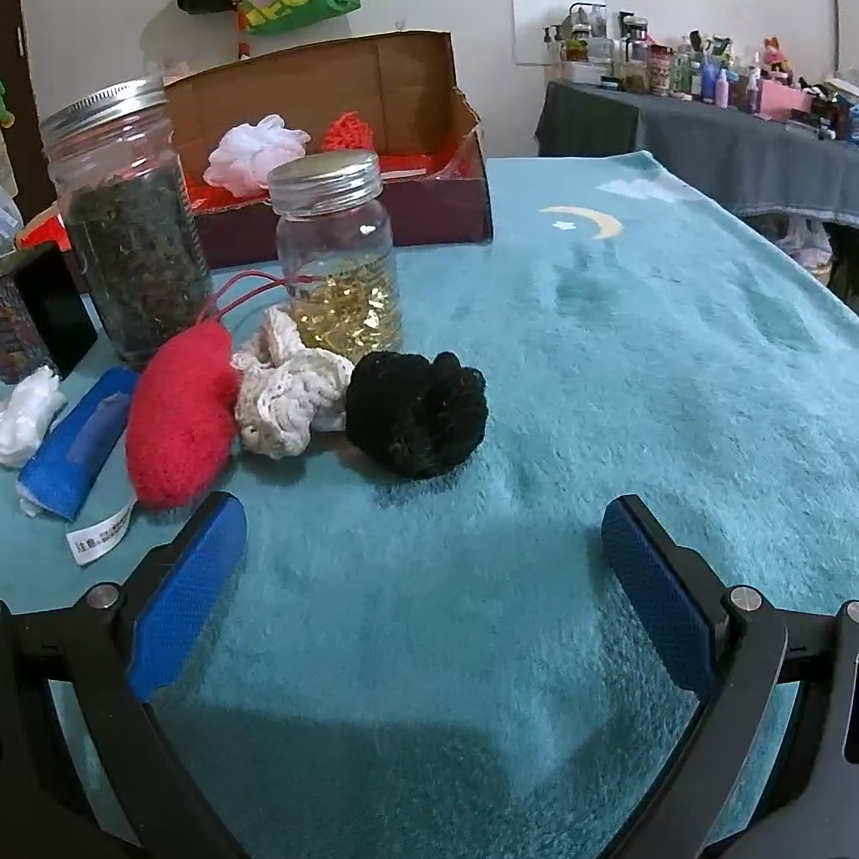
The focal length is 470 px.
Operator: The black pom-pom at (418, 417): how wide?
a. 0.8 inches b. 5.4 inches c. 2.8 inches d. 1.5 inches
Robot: d
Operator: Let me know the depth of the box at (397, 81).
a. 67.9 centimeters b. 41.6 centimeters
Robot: b
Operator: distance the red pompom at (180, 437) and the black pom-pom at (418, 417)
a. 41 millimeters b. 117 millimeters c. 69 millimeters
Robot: c
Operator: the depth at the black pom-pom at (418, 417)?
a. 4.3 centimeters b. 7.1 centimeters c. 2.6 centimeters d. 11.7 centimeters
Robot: d
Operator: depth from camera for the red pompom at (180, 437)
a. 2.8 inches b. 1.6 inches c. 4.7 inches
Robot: c
